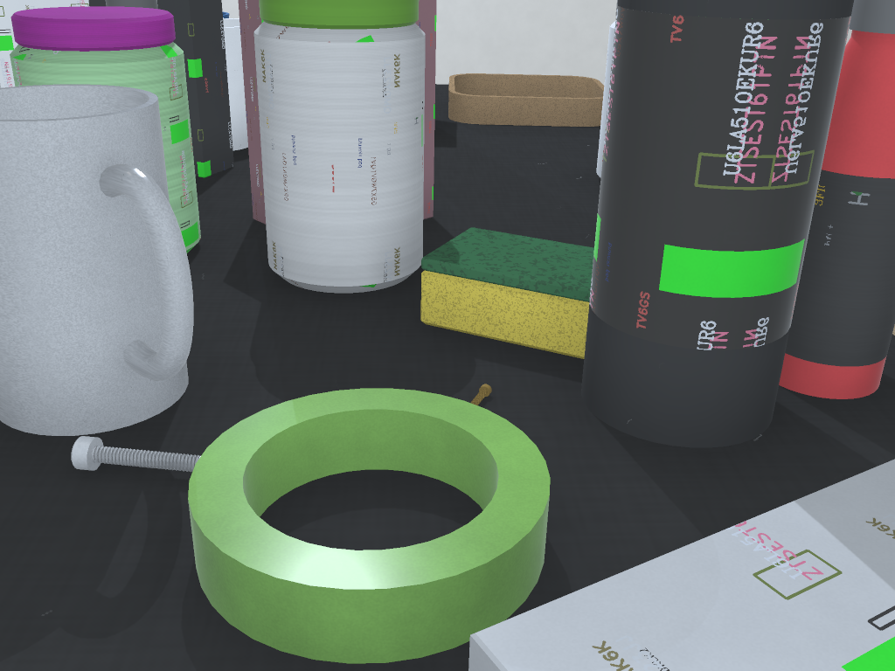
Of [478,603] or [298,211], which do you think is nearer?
[478,603]

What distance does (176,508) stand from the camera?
291 millimetres

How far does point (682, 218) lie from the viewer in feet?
0.986

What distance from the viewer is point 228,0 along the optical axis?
2911 mm

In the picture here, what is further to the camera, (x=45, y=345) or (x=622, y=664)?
(x=45, y=345)

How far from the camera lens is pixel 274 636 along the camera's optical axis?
234 mm

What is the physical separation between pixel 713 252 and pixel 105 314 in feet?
0.694

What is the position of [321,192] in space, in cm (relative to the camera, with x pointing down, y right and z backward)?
(-6.9, -6.1, -43.8)

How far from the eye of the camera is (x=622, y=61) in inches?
11.93

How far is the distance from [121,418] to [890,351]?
0.335 metres

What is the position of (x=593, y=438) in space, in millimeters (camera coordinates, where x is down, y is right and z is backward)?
(38, 55, -338)

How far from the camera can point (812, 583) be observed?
0.209 meters

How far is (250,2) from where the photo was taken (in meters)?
0.514

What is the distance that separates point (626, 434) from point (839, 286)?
103mm

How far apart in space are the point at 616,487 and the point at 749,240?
0.309ft

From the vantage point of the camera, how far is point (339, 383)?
1.226 feet
